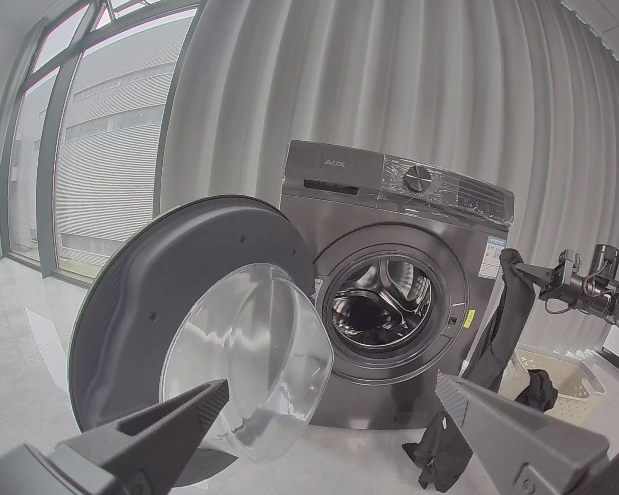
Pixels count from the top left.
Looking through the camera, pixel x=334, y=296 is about 523 millimetres away.
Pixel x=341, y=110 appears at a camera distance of 834 millimetres.
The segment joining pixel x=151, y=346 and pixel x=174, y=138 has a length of 1030 millimetres.
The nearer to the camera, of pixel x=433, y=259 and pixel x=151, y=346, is pixel x=151, y=346.
